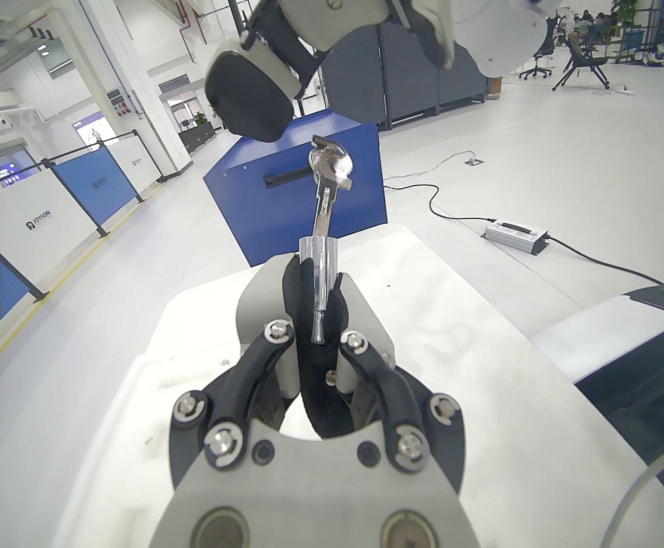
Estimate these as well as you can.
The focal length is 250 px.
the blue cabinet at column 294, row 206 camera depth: 621 millimetres.
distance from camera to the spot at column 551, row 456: 207 millimetres.
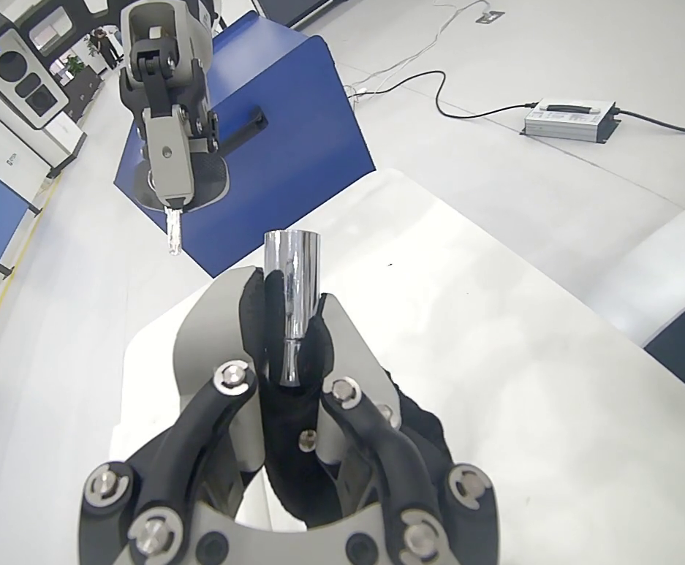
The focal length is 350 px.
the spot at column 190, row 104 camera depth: 195 millimetres.
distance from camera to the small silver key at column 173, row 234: 200 millimetres.
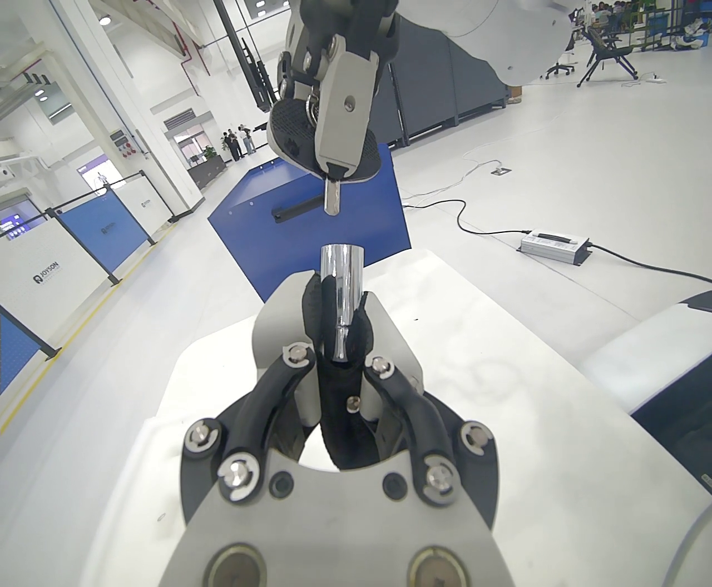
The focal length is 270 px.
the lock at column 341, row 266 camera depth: 113 millimetres.
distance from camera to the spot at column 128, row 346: 2046 millimetres.
